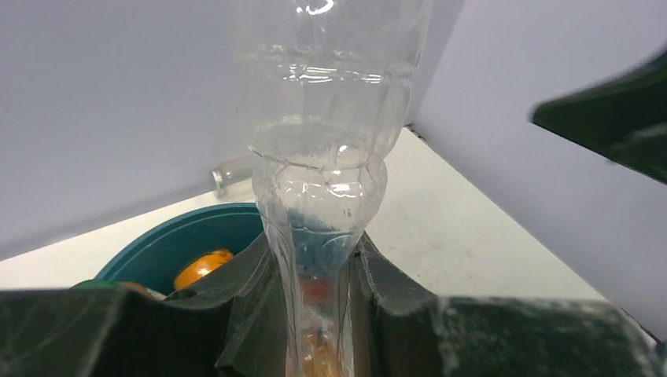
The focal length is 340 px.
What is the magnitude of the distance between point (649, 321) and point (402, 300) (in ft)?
2.979

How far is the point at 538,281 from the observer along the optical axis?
0.678 meters

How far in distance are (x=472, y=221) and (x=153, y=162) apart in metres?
0.656

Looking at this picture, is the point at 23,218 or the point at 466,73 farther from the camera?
the point at 466,73

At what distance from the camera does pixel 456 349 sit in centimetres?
3.0

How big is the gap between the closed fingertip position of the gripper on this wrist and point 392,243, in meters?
0.551

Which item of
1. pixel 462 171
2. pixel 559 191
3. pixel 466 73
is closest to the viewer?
pixel 559 191

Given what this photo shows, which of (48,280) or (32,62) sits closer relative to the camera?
(32,62)

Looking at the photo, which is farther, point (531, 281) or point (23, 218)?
point (531, 281)

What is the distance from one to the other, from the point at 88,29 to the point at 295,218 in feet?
1.487

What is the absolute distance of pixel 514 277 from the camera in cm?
67.6

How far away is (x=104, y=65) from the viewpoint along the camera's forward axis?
43.1 cm

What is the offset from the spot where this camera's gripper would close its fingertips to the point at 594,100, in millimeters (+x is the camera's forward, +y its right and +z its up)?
(67, 175, 77)

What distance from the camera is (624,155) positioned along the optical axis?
146 millimetres

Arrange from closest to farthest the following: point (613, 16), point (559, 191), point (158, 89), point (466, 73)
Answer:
point (158, 89), point (613, 16), point (559, 191), point (466, 73)

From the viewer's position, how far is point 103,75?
439 mm

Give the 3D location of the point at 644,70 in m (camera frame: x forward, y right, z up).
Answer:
(0.218, 0.203, 0.079)

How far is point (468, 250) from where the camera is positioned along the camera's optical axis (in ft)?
2.301

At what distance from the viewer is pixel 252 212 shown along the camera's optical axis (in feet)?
1.110

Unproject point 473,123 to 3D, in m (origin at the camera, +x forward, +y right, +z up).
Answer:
(0.851, 0.355, 0.174)

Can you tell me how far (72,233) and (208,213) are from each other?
41.2cm

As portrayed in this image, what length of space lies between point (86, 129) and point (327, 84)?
49.8 cm

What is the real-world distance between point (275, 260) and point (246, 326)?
3.5cm

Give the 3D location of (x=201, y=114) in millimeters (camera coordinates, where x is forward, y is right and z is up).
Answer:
(565, -216, 131)

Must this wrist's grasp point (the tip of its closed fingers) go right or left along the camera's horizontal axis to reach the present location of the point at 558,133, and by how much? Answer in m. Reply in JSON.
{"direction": "right", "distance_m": 0.159}

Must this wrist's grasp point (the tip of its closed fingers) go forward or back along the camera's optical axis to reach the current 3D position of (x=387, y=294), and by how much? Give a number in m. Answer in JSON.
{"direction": "back", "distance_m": 0.074}

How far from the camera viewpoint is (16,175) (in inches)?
18.11
